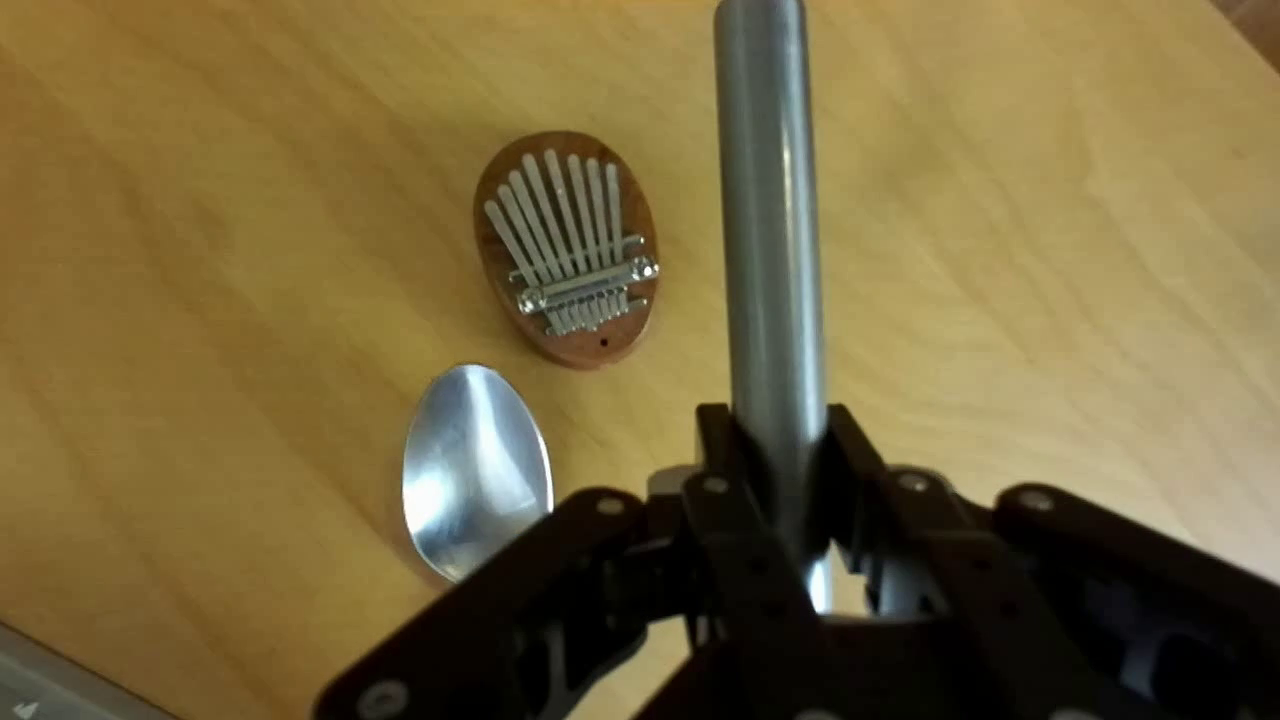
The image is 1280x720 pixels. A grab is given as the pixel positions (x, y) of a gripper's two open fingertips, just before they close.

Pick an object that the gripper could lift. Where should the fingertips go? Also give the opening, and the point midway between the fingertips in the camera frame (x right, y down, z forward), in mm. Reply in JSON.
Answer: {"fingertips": [[455, 295], [684, 211]], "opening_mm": 75, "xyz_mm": [-22, -34, 223]}

